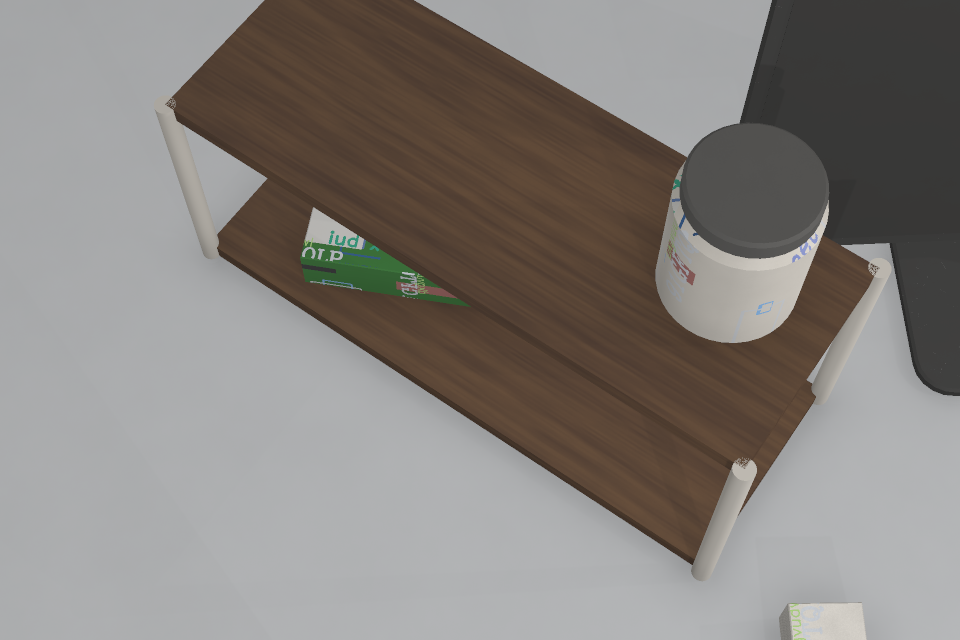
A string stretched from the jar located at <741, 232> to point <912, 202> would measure 25.1 centimetres.
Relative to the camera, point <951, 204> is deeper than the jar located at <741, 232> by 20.7 centimetres.
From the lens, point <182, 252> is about 114.2 centimetres away.
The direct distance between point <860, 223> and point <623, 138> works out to 18.1 centimetres.
